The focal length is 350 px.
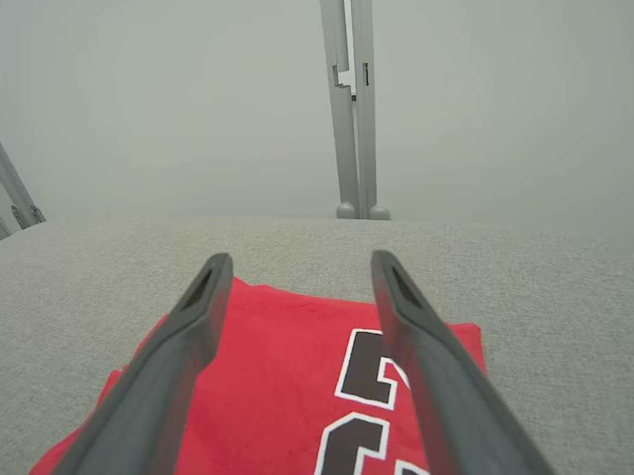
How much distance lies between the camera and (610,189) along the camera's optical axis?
59.1 centimetres

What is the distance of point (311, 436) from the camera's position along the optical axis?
167mm

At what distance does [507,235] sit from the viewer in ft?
1.185

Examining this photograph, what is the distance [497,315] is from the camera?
0.263 meters

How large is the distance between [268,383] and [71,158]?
1.008m

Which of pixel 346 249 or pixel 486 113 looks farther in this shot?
pixel 486 113

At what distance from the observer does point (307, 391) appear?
185 millimetres

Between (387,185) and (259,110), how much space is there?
293mm

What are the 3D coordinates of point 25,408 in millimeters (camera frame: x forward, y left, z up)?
(234, 211, -124)

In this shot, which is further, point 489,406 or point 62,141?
point 62,141

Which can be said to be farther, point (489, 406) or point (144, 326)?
point (144, 326)

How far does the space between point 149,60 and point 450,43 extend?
57.5 centimetres

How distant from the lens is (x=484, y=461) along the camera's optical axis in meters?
0.057

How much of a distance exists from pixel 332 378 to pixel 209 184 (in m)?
0.717

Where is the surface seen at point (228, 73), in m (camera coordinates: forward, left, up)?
(0.669, 0.171, 0.318)

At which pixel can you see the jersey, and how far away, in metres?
[274, 393], 0.187 metres

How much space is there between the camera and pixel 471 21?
0.522 m

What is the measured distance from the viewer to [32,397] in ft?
0.792
